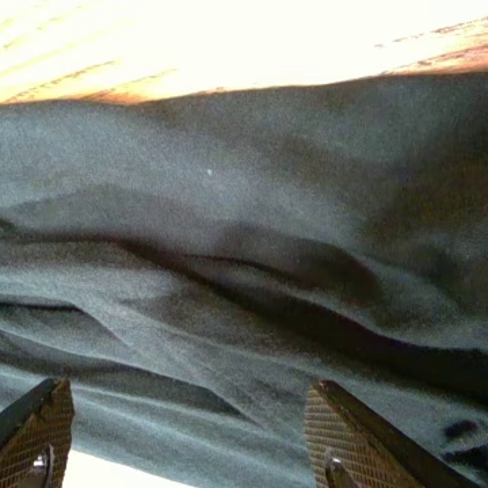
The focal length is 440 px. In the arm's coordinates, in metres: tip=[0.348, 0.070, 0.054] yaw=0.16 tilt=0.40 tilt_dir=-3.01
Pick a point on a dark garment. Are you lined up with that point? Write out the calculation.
Dark garment: pixel (195, 251)
Where the gripper would land: (237, 317)
Error right in the picture ≈ -0.016 m
Error up in the picture ≈ 0.014 m
Picture right, in the arm's axes = (cos(yaw), sin(yaw)) = (cos(0.16), sin(0.16)) = (0.987, 0.159)
Picture up, in the arm's axes = (-sin(yaw), cos(yaw)) = (-0.159, 0.987)
Move = error right × picture right + error up × picture up = -0.016 × (0.987, 0.159) + 0.014 × (-0.159, 0.987) = (-0.018, 0.011) m
New position = tip + move = (0.348, 0.070) + (-0.018, 0.011) = (0.330, 0.081) m
Distance to move = √((-0.018)² + 0.011²) = 0.021 m
Lined up (within 0.02 m)? 0.021 ≥ 0.02, so no
